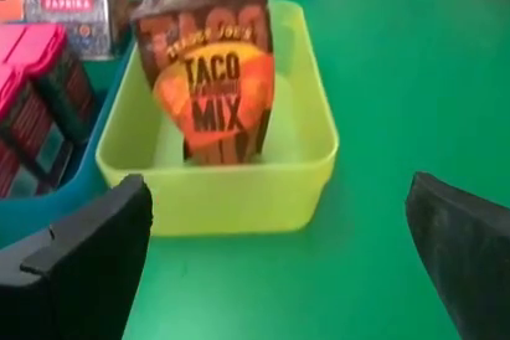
The lateral move that lines the hand up with the brown taco-mix pouch is 2.7 centimetres to the left.
In the pointing direction, the distance still to close between the jaws and the brown taco-mix pouch is 14.4 centimetres.
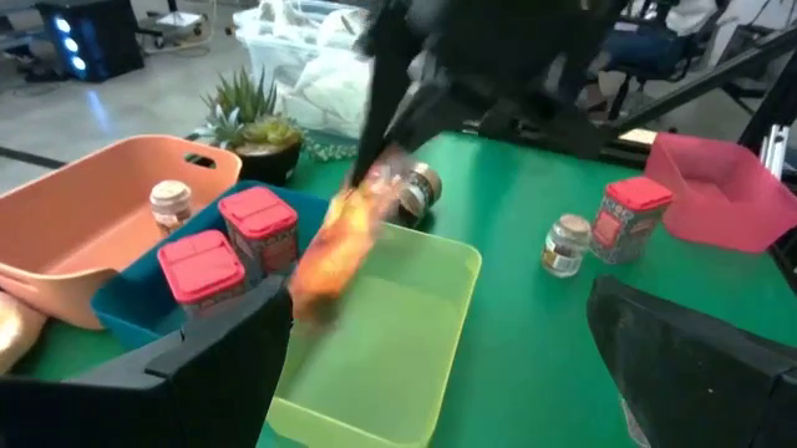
The lateral move that lines the hand up with the brown spice packet is 4.1 centimetres to the left.
In the pointing direction, the distance still to close between the jaws and the brown spice packet is 9.6 centimetres.
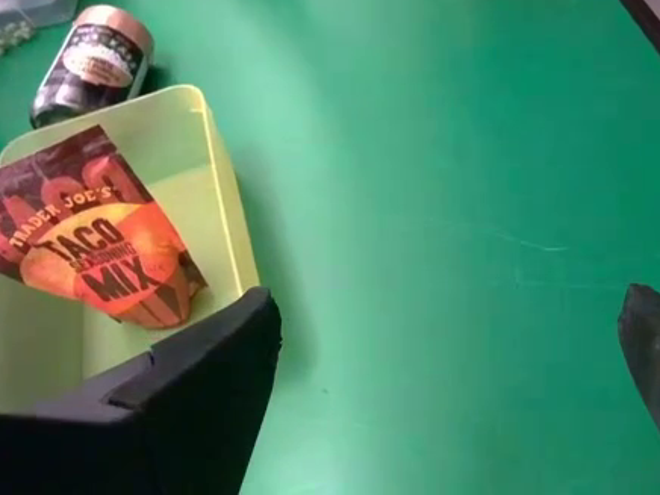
The lateral move that lines the hand up with the yellow-green tray located at 226,208 is 10.9 centimetres to the left.
In the pointing direction, the distance still to close between the jaws and the taco mix packet located at 90,238 is 12.5 centimetres.
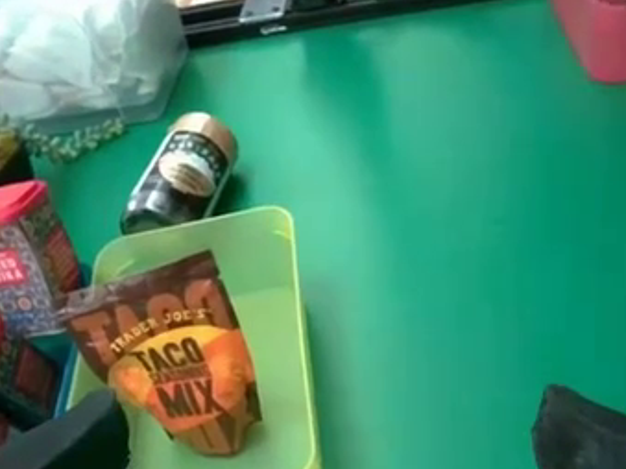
The lateral move that lines the hand up with the brown taco-mix packet located at 178,355 is 5.9 centimetres to the left.
In the pointing direction, the distance still to close between the jaws and the brown taco-mix packet located at 178,355 is 17.7 centimetres.
